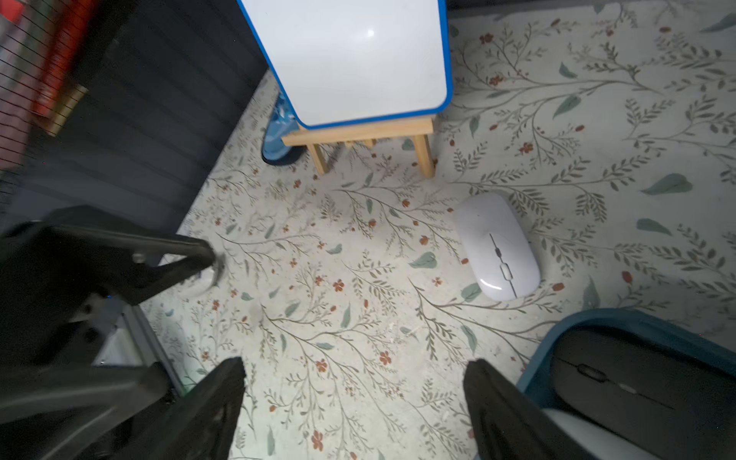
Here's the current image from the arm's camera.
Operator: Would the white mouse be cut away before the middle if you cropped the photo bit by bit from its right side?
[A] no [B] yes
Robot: [B]
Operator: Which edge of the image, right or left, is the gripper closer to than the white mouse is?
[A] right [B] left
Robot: [B]
